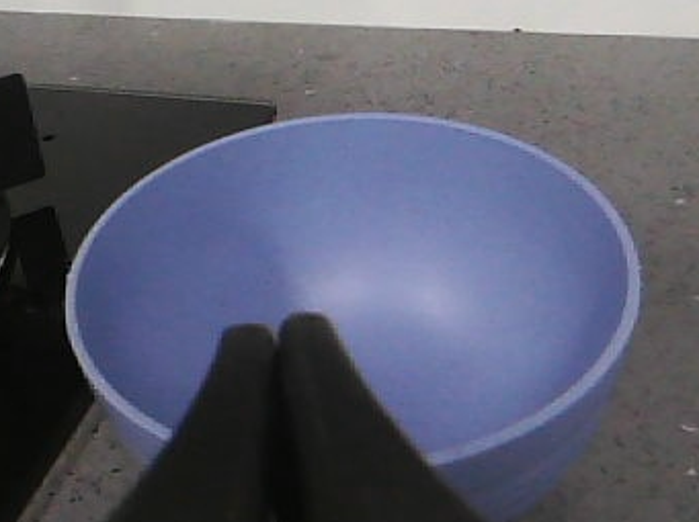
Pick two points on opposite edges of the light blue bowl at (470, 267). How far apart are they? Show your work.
Actual size ≈ 14.5 cm
Edge pixels: (80, 251), (624, 349)
Apparent size = √((624 − 80)² + (349 − 251)²) = 553 px
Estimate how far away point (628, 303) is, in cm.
23.7
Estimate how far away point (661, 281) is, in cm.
35.3
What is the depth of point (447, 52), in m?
0.52
